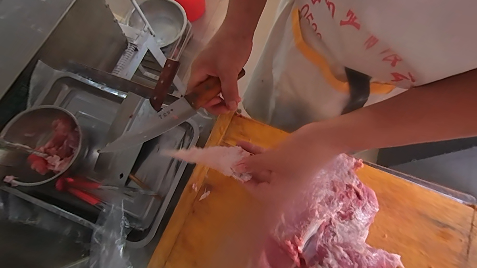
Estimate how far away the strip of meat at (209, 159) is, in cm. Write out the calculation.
Opposite edges: (164, 150), (250, 178)
Real span ≈ 14.1 cm
Span in the image = √((250 - 164)² + (178 - 150)²) = 90 px
Focal length ≈ 230 px
Distance from the camera = focal length × real span / span in the image = 230 × 14.1 / 90 = 36.0 cm
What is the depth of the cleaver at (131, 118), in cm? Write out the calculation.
Opposite edges: (167, 58), (109, 181)
Real span ≈ 30.5 cm
Span in the image = √((167 - 109)² + (181 - 58)²) = 136 px
Distance from the camera = focal length × real span / span in the image = 230 × 30.5 / 136 = 51.6 cm
